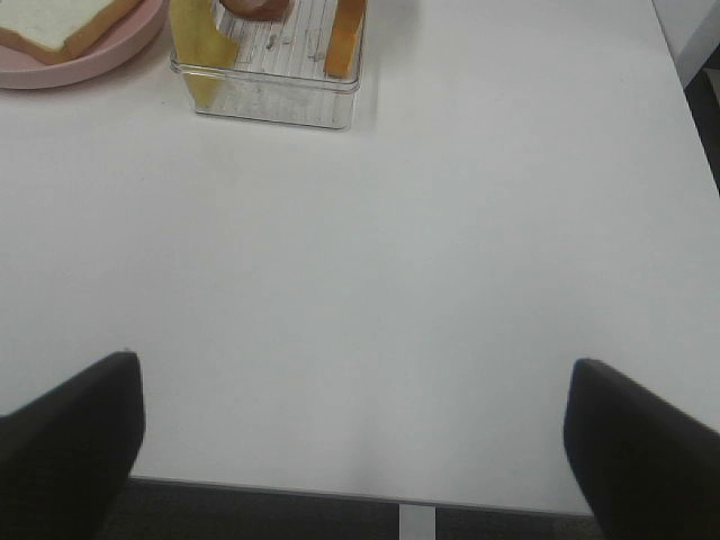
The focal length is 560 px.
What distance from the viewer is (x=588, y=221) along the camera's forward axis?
404 mm

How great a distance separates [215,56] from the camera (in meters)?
0.443

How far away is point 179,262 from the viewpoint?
1.182 ft

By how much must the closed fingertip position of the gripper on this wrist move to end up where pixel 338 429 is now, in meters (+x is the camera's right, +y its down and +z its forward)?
(-0.013, 0.069, 0.195)

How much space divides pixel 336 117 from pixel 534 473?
272 mm

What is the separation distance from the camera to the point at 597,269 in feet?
1.258

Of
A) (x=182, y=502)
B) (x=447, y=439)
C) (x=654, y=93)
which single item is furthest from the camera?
(x=654, y=93)

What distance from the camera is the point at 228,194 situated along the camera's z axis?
1.282ft

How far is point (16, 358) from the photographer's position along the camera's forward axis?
32.1cm

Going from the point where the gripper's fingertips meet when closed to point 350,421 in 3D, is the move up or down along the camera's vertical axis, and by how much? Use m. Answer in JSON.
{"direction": "down", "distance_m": 0.066}

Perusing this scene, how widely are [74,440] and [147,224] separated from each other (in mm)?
300

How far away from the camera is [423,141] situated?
1.412ft

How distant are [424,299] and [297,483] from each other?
5.23 inches

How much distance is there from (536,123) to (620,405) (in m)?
0.383

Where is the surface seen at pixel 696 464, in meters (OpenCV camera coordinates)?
(0.048, 0.031, 0.081)

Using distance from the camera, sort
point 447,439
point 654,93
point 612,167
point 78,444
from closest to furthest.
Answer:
point 78,444 < point 447,439 < point 612,167 < point 654,93

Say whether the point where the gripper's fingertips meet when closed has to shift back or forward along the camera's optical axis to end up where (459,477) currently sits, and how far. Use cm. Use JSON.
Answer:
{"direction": "forward", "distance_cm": 18.7}

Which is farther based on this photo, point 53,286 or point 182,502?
point 53,286

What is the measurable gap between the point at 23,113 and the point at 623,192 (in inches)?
17.47

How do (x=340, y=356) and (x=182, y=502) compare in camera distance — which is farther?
(x=340, y=356)

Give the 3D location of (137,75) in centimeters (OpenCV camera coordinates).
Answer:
(-17.3, -13.5, 44.1)

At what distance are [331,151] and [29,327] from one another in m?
0.226

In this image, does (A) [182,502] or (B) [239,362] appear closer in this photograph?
(A) [182,502]

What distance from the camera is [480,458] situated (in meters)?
0.314

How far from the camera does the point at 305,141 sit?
0.421m

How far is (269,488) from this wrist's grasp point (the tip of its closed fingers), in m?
0.207

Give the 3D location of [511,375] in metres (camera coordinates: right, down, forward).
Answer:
(0.091, 0.076, 0.340)
